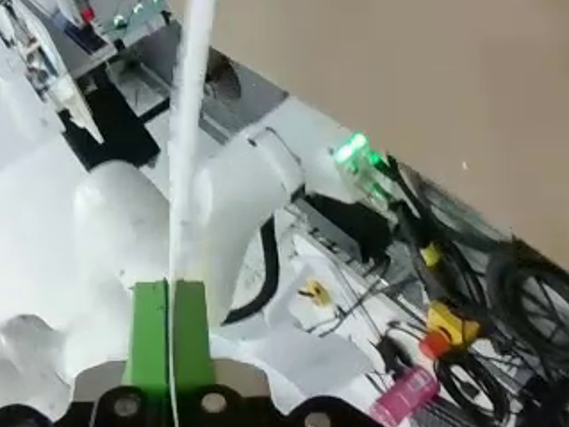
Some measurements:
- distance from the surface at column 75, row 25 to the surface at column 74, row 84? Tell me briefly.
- That's roughly 0.26 m.
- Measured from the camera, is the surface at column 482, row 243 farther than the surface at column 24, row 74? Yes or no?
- no
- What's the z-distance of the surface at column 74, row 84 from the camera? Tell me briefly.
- Depth: 2.21 m.
